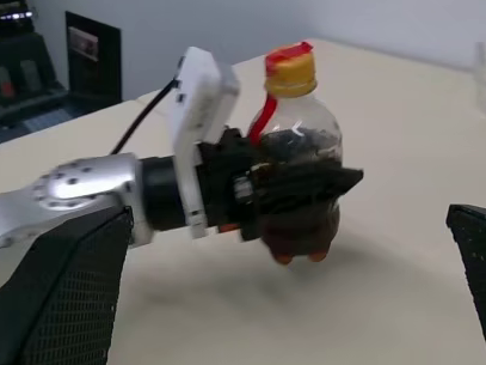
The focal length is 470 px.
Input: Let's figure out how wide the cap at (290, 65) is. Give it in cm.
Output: 2.8 cm.
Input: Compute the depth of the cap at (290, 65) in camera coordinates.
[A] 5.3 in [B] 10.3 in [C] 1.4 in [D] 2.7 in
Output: B
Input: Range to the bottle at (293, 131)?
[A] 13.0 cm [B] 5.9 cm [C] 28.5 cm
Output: C
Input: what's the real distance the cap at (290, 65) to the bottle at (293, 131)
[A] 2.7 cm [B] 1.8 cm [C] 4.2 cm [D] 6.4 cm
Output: C
